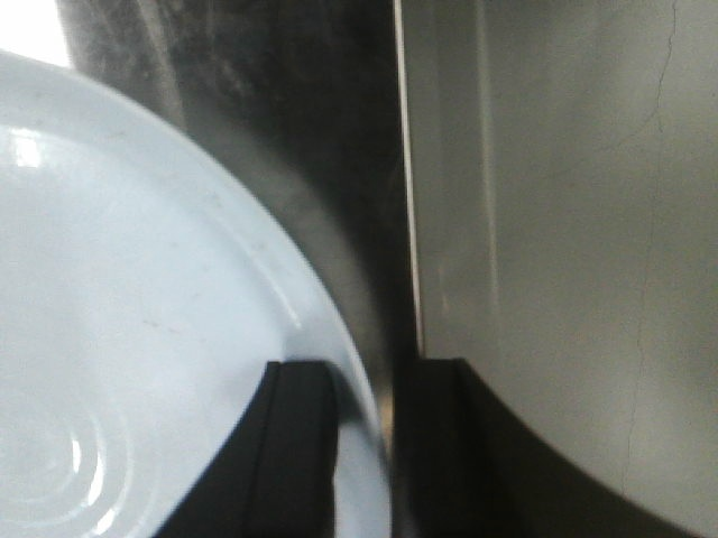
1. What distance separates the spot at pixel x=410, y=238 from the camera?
About 122 mm
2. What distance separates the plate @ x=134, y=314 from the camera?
About 118 mm
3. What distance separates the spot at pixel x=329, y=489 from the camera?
About 83 mm
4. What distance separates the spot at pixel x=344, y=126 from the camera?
About 121 mm
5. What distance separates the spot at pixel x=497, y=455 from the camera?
About 79 mm
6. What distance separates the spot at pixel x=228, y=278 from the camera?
About 114 mm
